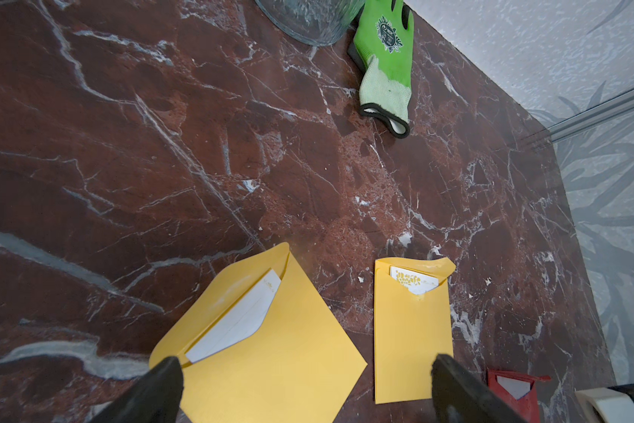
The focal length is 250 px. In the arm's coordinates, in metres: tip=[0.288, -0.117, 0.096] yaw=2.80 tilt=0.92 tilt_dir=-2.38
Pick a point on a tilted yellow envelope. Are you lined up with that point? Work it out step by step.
Tilted yellow envelope: pixel (270, 371)
Going straight down, the gripper lands at: (241, 346)
Offset right in the picture ~ 0.022 m
Offset up in the picture ~ -0.016 m
Picture right, in the arm's axes = (cos(yaw), sin(yaw)) = (cos(2.80), sin(2.80)) = (-0.942, 0.335)
Picture up, in the arm's axes = (-sin(yaw), cos(yaw)) = (-0.335, -0.942)
Move = offset right * picture right + offset up * picture up = 0.022 * (-0.942, 0.335) + (-0.016) * (-0.335, -0.942) = (-0.015, 0.022) m
Goal = tip + move = (0.288, -0.117) + (-0.015, 0.022) = (0.273, -0.095) m
Distance to move = sqrt((-0.015)**2 + 0.022**2) = 0.027 m
Lined up (within 0.02 m)? 0.027 >= 0.02, so no
